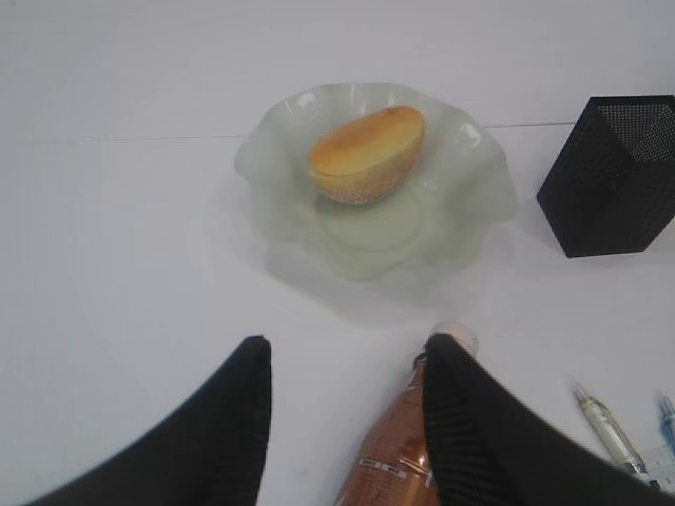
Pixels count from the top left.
> More than 5in wide: is that true of the bread?
[A] Yes
[B] No
B
> Let me know the depth of the brown plastic coffee bottle.
[A] 10in
[B] 16in
A
> The bread is how far from the camera?
[A] 34in
[B] 16in
B
> dist the brown plastic coffee bottle near (390, 474) to the bread near (364, 158)?
[A] 30in
[B] 9in
[C] 16in
B
